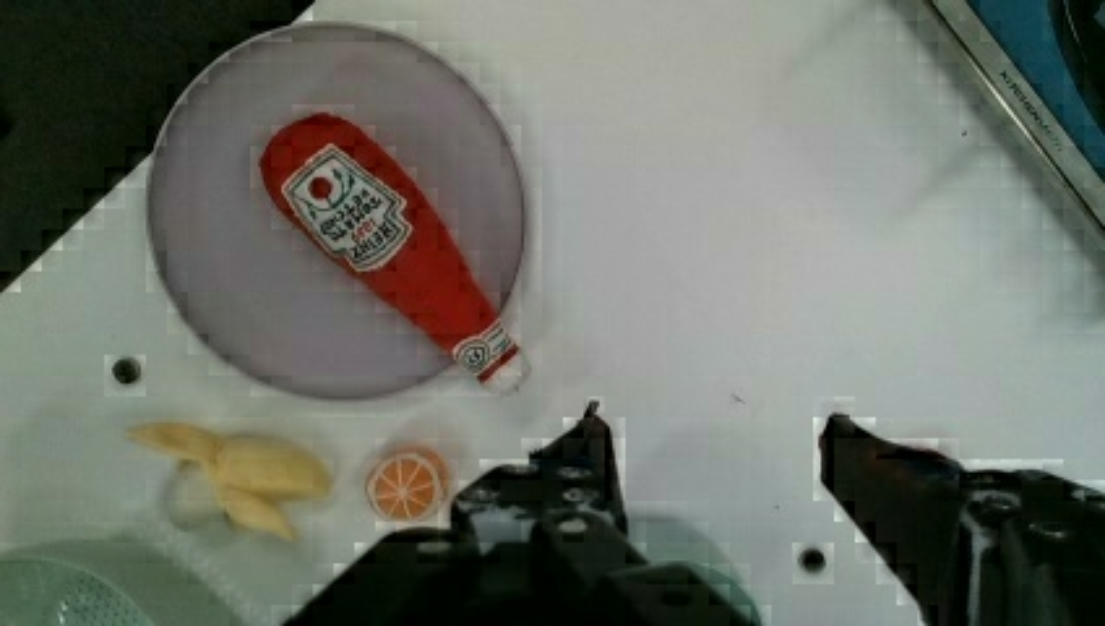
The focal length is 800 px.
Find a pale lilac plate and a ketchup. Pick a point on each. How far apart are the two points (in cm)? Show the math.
Pale lilac plate: pixel (220, 285), depth ≈ 51.5 cm
Ketchup: pixel (379, 256), depth ≈ 48.2 cm
Offset across the image ≈ 11.0 cm
Depth offset = 51.5 − 48.2 = 3.3 cm
Total distance = √(offset across the image² + depth offset²) = √(11.0² + 3.3²) = 11.5 cm
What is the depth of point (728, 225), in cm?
52.7
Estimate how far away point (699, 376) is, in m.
0.526
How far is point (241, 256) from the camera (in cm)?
51.8
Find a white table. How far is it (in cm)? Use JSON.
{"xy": [783, 196], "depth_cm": 52.8}
